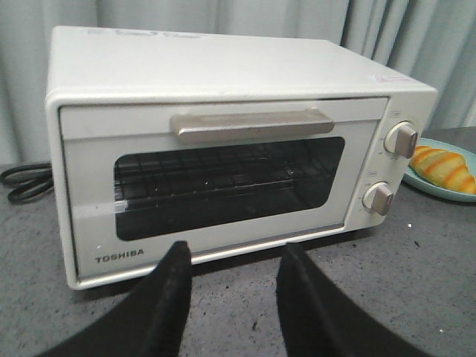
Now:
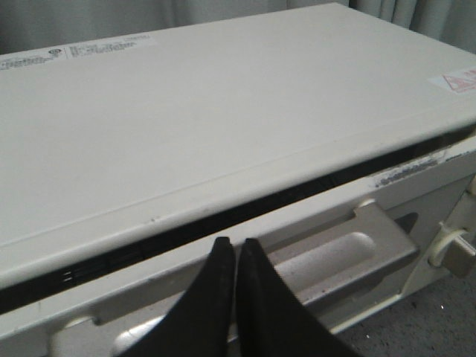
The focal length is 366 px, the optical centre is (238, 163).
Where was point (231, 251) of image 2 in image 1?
on the gripper
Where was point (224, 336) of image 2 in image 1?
on the gripper
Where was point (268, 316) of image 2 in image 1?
on the gripper
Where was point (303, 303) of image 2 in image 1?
on the gripper
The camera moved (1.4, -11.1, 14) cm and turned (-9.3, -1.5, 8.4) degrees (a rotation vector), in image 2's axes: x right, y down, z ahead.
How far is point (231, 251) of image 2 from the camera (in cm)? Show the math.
Same point in image 1: it moves with the camera, so can't triangulate
Depth ≈ 10.3 cm
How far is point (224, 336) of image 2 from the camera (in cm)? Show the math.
Same point in image 1: it moves with the camera, so can't triangulate
Depth ≈ 6.6 cm
